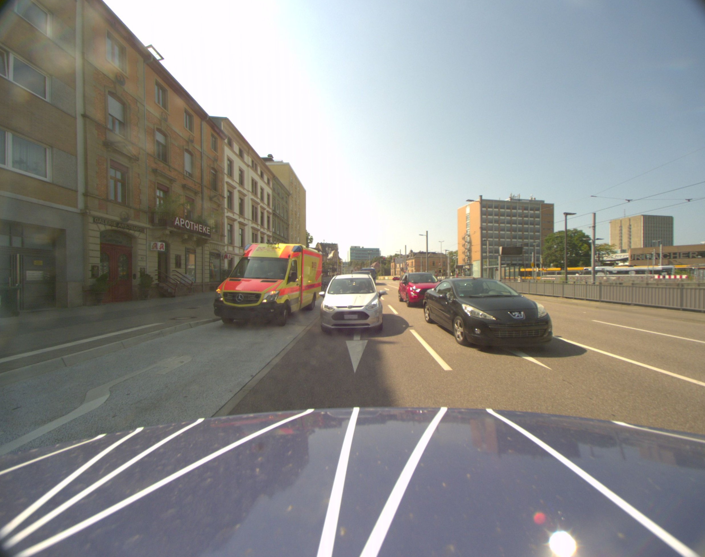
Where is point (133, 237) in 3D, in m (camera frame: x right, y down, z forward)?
(-12.73, -2.37, 15.26)

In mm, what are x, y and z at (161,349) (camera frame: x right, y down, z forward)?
(-4172, 1545, 5732)

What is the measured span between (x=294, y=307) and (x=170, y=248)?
14.7m

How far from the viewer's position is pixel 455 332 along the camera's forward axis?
18.2 feet

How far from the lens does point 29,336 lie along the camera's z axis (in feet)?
22.4

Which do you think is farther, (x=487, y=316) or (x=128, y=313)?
(x=128, y=313)

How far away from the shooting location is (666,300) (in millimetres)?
9104

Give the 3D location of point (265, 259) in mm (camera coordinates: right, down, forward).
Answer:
(-2863, -607, 8553)

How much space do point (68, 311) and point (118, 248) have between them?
4.28 m

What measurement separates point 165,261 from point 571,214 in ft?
82.7

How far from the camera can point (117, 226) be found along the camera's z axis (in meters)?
14.1

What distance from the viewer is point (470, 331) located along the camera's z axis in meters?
4.96

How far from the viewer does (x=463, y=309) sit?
17.7 ft

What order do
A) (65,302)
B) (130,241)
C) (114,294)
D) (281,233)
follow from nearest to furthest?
(65,302), (114,294), (130,241), (281,233)

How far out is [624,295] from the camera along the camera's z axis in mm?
10641

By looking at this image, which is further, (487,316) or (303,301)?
(303,301)

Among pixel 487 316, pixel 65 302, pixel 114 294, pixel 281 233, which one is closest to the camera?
pixel 487 316

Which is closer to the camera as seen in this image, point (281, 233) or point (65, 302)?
point (65, 302)

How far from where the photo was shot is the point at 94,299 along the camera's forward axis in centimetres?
1304

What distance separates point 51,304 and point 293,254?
11965mm

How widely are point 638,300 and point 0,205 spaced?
24677mm

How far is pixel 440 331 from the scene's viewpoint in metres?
7.33

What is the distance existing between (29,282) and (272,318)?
12.1 metres
